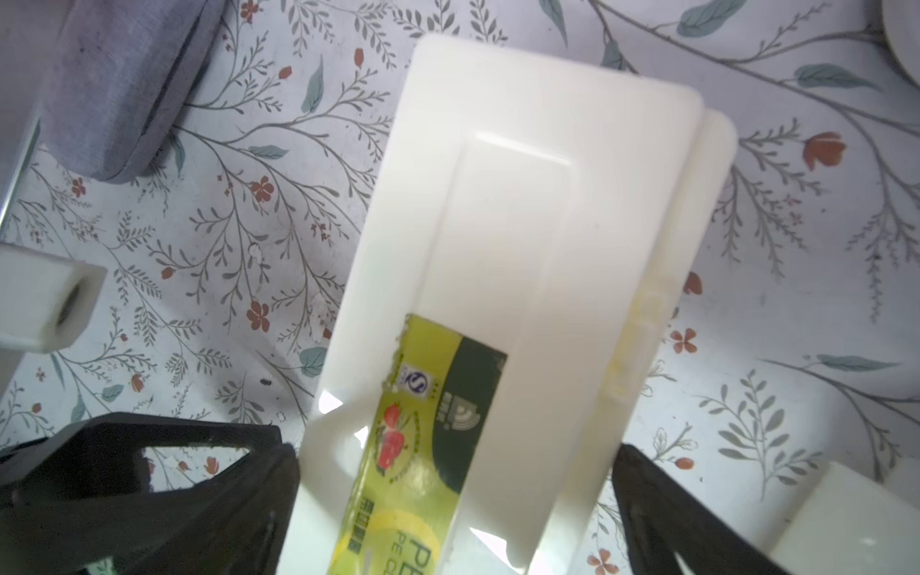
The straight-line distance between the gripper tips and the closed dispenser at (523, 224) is 68 millimeters.
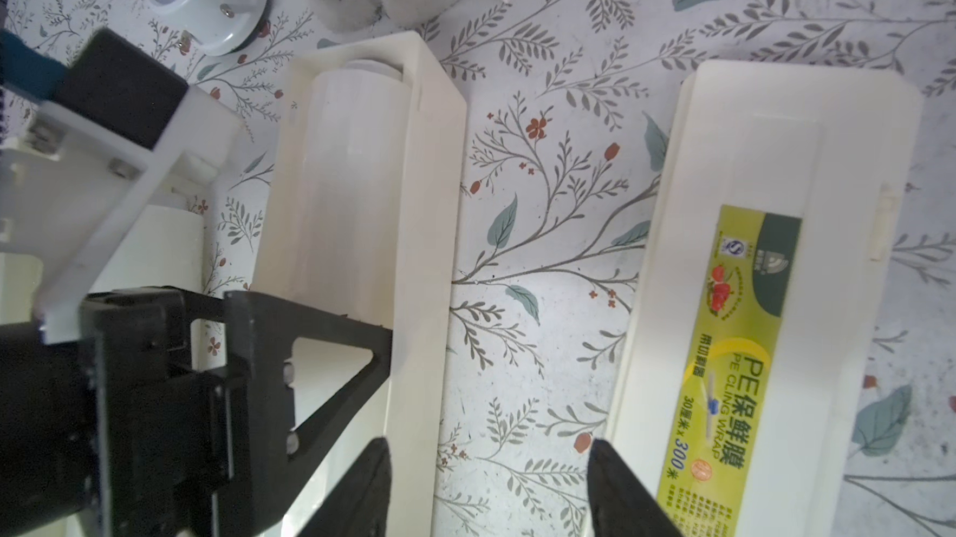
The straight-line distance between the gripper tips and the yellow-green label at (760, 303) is 130 millimeters.
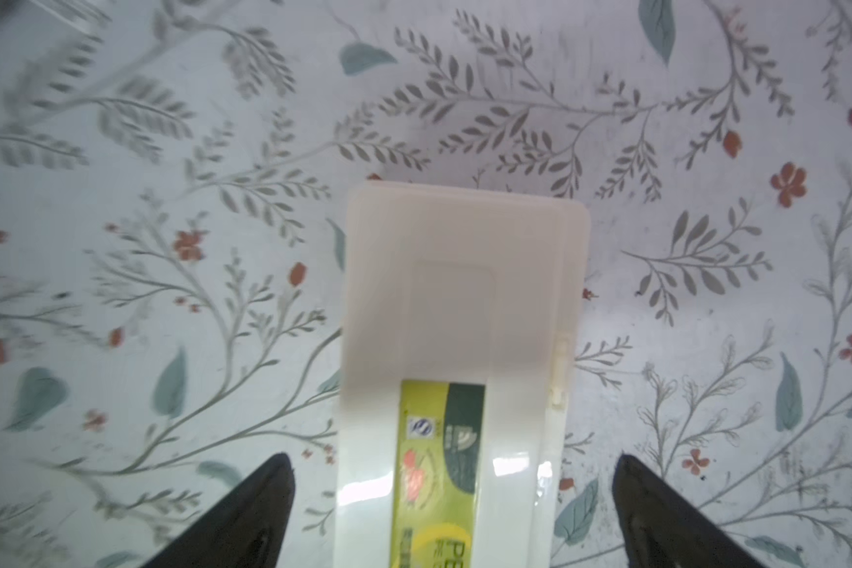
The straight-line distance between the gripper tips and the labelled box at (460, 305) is 49 millimeters.
